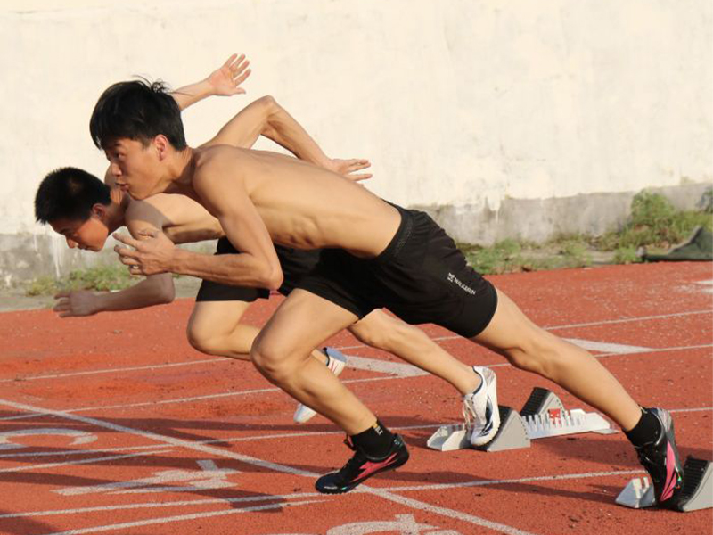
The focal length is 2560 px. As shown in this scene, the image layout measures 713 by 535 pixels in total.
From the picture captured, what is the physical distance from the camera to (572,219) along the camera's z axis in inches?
1255

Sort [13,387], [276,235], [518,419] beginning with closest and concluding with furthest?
[276,235]
[518,419]
[13,387]

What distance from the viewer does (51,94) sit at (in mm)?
28125

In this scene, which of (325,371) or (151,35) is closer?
(325,371)

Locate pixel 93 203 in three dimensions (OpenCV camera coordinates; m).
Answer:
(-1.23, -0.30, 11.98)

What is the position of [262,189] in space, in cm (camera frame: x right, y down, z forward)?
(-36, -30, 980)

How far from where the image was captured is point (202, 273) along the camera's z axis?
970 centimetres

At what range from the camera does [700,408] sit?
14.5 metres

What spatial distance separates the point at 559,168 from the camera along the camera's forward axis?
104 feet

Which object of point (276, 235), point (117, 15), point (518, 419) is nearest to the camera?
point (276, 235)

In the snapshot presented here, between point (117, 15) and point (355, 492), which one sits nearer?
point (355, 492)

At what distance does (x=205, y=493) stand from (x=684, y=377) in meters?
5.25

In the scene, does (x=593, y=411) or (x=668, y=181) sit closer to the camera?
(x=593, y=411)

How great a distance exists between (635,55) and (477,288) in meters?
22.1

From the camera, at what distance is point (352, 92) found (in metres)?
30.3

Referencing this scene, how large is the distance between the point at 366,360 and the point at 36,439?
15.3 ft

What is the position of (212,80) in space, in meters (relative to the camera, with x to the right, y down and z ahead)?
(-0.82, -1.06, 14.52)

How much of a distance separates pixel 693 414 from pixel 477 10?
56.5 ft

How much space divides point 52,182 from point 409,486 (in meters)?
2.20

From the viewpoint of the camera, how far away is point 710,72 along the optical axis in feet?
107

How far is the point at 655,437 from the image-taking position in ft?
34.6

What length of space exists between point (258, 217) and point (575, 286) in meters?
16.1

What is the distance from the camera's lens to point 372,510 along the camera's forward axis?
437 inches
